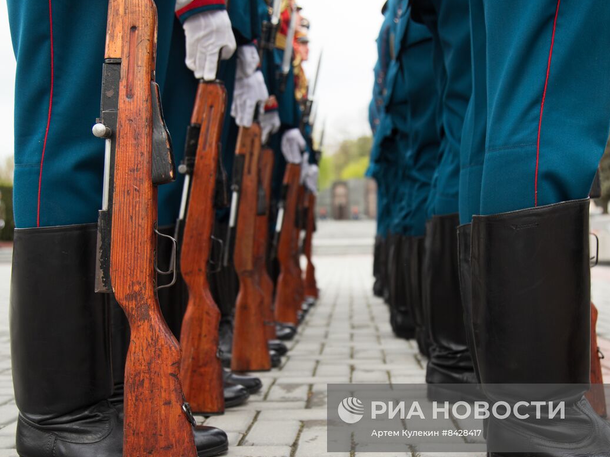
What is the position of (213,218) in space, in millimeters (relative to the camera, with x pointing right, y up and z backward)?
(-328, 37, -2583)

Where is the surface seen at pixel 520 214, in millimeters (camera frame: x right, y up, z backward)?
(484, 32, -1585)

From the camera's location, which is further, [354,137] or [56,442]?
[354,137]

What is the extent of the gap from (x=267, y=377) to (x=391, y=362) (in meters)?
0.68

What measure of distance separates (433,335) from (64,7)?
1712 millimetres

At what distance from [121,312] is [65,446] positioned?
1.13 feet

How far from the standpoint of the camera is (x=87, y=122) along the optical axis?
1.81 metres

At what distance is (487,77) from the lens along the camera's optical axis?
1.77m

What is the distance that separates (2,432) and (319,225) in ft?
108

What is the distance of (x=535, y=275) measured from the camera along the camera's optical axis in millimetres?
1564

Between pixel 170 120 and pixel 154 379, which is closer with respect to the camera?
pixel 154 379

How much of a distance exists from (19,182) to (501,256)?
118cm

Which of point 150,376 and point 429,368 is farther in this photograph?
point 429,368

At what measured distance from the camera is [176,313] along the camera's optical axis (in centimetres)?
230

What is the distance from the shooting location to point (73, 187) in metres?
1.75

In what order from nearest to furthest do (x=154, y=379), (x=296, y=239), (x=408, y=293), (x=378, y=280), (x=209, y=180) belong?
(x=154, y=379) < (x=209, y=180) < (x=408, y=293) < (x=296, y=239) < (x=378, y=280)

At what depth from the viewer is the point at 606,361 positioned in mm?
3286

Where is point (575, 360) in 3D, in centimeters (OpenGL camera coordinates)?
(61, -30, -158)

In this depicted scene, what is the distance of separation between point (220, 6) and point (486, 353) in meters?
1.55

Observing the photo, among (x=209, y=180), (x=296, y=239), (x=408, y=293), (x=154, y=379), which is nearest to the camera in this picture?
(x=154, y=379)

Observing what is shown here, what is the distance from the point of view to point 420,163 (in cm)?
406

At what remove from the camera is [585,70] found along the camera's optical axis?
1.60 meters

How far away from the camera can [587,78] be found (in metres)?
1.60
